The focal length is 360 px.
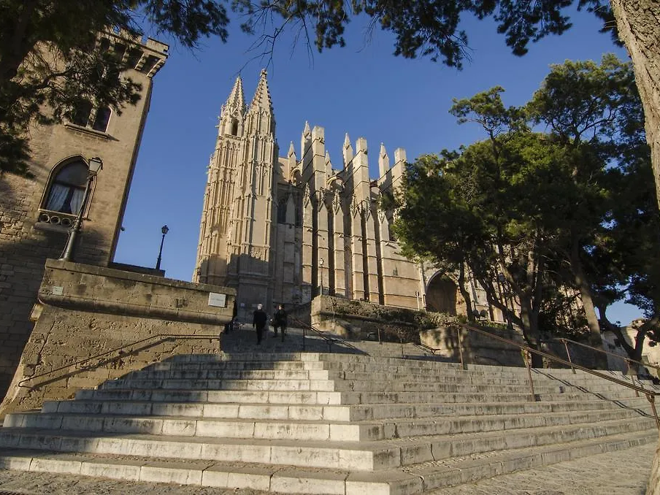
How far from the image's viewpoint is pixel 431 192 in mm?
14443

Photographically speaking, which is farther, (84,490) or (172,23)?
(172,23)

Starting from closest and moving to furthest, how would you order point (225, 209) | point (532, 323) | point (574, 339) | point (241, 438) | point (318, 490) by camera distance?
point (318, 490)
point (241, 438)
point (532, 323)
point (574, 339)
point (225, 209)

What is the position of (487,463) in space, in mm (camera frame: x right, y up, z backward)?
(1428, -1961, -3303)

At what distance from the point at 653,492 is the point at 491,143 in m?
14.7

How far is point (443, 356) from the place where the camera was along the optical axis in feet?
47.1

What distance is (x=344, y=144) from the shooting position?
43.3m

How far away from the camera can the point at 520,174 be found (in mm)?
12983

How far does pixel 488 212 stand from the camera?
13.3 meters

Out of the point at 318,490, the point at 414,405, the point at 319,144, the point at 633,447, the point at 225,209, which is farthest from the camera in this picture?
the point at 319,144

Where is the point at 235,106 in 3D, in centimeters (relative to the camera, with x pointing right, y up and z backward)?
(-889, 1327, -3338)

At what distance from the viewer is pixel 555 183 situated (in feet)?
39.6

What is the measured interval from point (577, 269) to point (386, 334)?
26.1 ft

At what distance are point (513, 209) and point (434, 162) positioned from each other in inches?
187

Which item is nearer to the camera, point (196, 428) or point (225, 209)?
point (196, 428)

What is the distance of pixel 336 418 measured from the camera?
3.70 meters

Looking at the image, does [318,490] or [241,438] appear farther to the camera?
[241,438]

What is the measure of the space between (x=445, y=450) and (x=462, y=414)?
4.99 feet

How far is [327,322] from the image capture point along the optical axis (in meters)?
15.5

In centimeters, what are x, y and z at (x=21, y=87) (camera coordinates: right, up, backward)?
(-603, 312, -683)

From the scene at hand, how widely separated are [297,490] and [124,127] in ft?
48.0

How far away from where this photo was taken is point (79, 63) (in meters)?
7.42

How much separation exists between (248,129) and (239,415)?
29445mm
